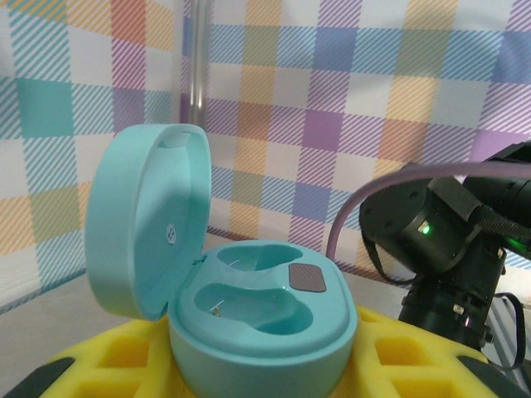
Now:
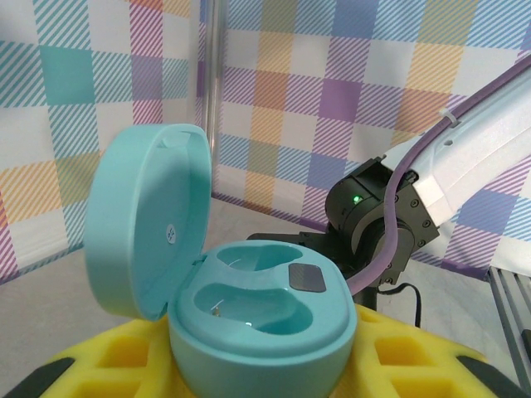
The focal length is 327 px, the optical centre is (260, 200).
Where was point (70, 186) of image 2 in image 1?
[44, 221]
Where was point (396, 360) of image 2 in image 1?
on the gripper
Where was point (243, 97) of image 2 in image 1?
[226, 128]
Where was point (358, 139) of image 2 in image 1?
[342, 168]
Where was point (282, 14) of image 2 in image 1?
[263, 48]
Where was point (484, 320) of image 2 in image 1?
hidden
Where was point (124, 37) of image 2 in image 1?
[106, 70]
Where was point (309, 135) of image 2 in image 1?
[293, 165]
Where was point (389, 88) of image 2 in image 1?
[370, 118]
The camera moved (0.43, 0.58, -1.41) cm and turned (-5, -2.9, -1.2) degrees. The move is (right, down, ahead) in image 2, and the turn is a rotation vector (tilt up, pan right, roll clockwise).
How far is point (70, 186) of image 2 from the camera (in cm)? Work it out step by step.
Same point in image 1: (44, 221)
Lens distortion: small
Corrected for the turn = (44, 221) rotated by (5, 2.9, 1.2) degrees = (67, 188)
Parallax in x = 67 - 70 = -3 px, too small to triangulate
Depth by eye ≈ 58.0 cm
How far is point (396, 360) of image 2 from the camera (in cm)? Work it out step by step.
Same point in image 1: it moves with the camera, so can't triangulate
Depth by eye ≈ 6.9 cm
